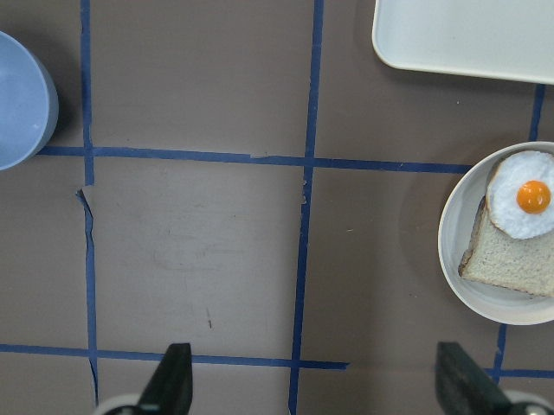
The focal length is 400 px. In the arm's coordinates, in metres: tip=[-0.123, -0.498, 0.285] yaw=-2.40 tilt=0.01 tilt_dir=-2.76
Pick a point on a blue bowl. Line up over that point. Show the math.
Blue bowl: pixel (28, 90)
Where the gripper would land: (291, 230)
Error right in the picture: about -0.270 m
Error up in the picture: about 0.158 m
Picture right, in the arm's axes = (cos(yaw), sin(yaw)) = (cos(-2.40), sin(-2.40)) = (-0.737, -0.675)
Picture up, in the arm's axes = (-sin(yaw), cos(yaw)) = (0.675, -0.737)
Move = error right * picture right + error up * picture up = -0.270 * (-0.737, -0.675) + 0.158 * (0.675, -0.737) = (0.306, 0.066) m
Target = tip + move = (-0.123, -0.498) + (0.306, 0.066) = (0.183, -0.432) m
Length of the move = sqrt(0.306^2 + 0.066^2) = 0.313 m
Already lined up (within 0.02 m)? 0.313 >= 0.02, so no
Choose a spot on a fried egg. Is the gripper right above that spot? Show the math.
Fried egg: pixel (520, 188)
Where the gripper would land: (291, 230)
Error right in the picture: about 0.234 m
Error up in the picture: about 0.044 m
Picture right, in the arm's axes = (cos(yaw), sin(yaw)) = (cos(-2.40), sin(-2.40)) = (-0.737, -0.675)
Picture up, in the arm's axes = (-sin(yaw), cos(yaw)) = (0.675, -0.737)
Move = error right * picture right + error up * picture up = 0.234 * (-0.737, -0.675) + 0.044 * (0.675, -0.737) = (-0.143, -0.190) m
Target = tip + move = (-0.123, -0.498) + (-0.143, -0.190) = (-0.266, -0.688) m
Length of the move = sqrt((-0.143)^2 + (-0.190)^2) = 0.238 m
Lined up (within 0.02 m)? 0.238 >= 0.02, so no
